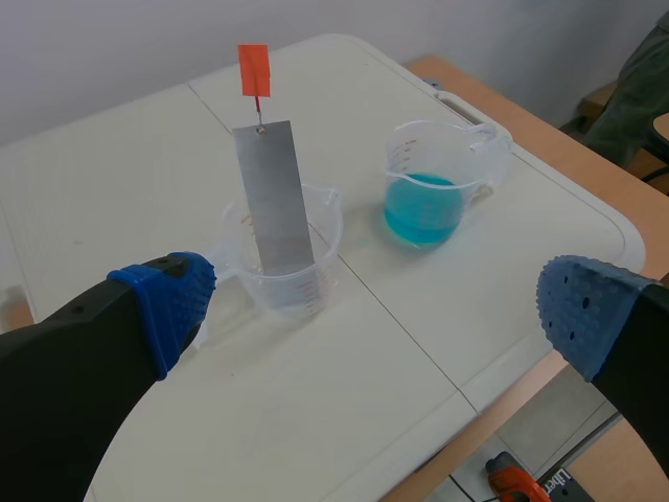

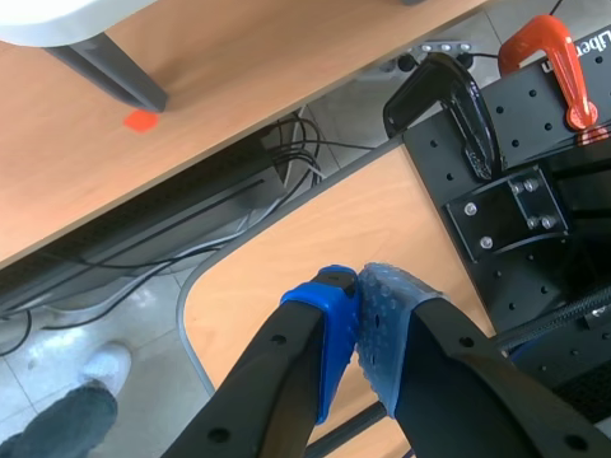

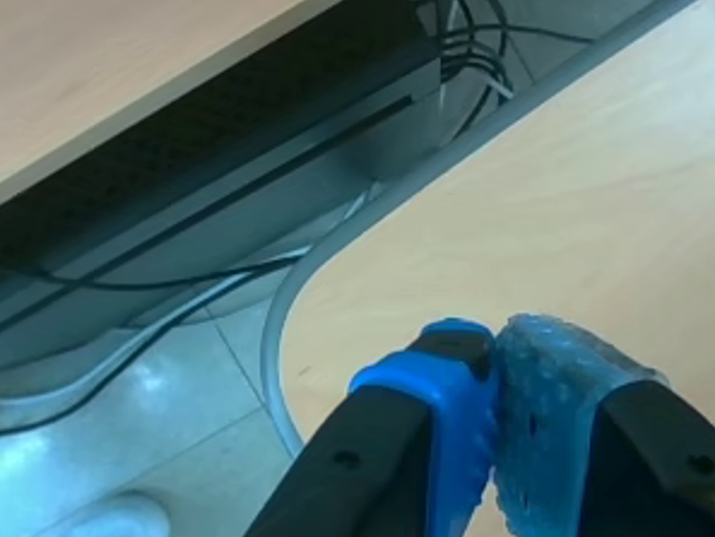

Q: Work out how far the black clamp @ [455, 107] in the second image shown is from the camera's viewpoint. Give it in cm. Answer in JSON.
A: {"value_cm": 40.3}
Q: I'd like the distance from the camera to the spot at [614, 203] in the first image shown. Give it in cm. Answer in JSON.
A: {"value_cm": 74.5}
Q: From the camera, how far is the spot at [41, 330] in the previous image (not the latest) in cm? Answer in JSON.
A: {"value_cm": 109.9}
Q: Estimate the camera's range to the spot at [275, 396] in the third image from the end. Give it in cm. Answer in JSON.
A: {"value_cm": 31.5}
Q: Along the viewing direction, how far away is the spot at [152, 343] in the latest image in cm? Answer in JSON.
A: {"value_cm": 105.5}
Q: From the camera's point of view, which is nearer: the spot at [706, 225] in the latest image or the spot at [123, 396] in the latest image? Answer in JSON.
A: {"value": "spot at [706, 225] in the latest image"}
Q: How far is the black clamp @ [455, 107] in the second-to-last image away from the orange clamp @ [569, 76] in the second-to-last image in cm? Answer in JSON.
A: {"value_cm": 9.5}
